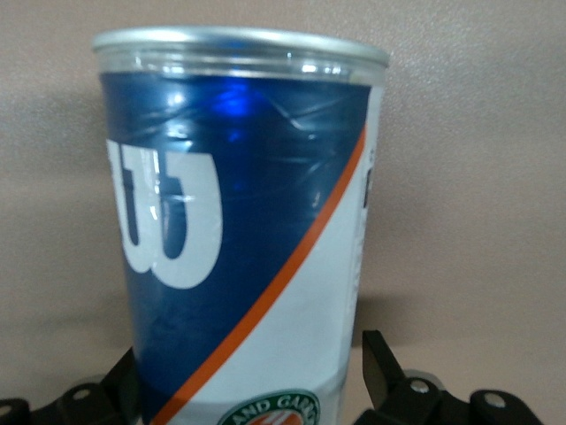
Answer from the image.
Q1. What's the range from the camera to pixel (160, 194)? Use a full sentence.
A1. Relative to the camera, pixel (160, 194) sits at a depth of 8.0 centimeters.

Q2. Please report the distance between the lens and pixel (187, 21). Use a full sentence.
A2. From where the picture was taken, pixel (187, 21) is about 12.1 centimeters away.

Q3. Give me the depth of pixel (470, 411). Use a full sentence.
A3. The distance from the camera to pixel (470, 411) is 9.9 centimeters.

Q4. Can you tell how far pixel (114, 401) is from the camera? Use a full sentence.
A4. The camera sees pixel (114, 401) at a depth of 11.2 centimeters.

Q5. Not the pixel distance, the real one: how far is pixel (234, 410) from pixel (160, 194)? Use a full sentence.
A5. Pixel (234, 410) and pixel (160, 194) are 6.2 centimeters apart.

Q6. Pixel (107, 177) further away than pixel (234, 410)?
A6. Yep

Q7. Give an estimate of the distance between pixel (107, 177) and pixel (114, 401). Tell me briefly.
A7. Straight-line distance, pixel (107, 177) to pixel (114, 401): 8.4 centimeters.

